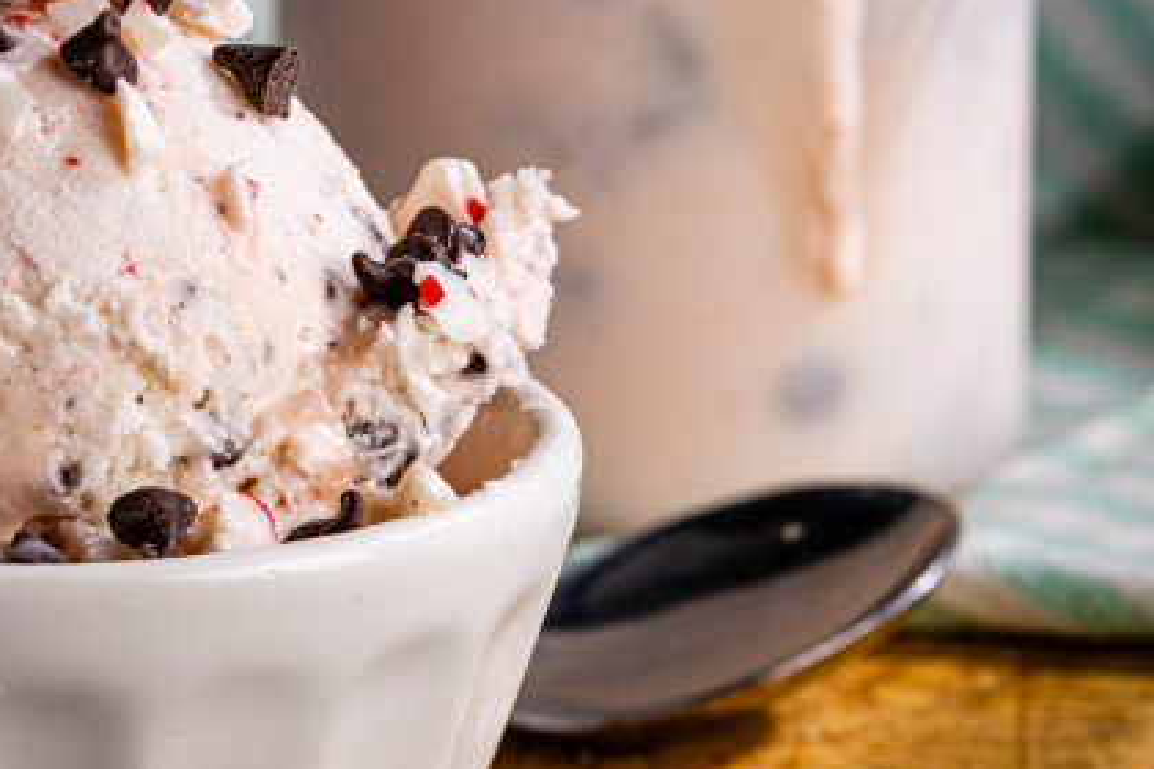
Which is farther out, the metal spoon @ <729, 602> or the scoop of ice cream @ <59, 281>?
The metal spoon
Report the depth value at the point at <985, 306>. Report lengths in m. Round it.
0.57 m
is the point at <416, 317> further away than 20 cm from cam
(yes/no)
Yes
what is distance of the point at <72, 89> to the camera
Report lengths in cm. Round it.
41 cm
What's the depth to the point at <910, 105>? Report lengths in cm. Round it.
55 cm
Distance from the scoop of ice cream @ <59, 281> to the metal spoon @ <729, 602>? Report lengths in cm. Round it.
14 cm
